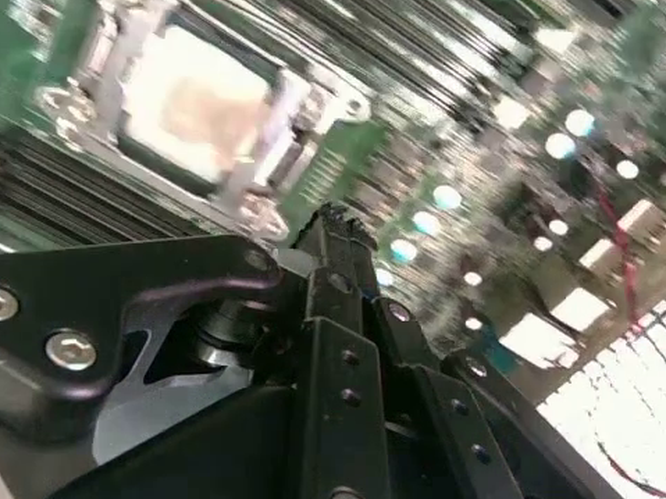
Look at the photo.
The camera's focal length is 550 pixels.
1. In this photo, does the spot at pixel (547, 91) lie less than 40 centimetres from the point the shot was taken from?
Yes.
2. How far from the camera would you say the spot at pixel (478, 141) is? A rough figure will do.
Approximately 18 centimetres.
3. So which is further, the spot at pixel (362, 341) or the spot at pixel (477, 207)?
The spot at pixel (477, 207).
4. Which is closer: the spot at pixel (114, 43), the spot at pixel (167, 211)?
The spot at pixel (114, 43).
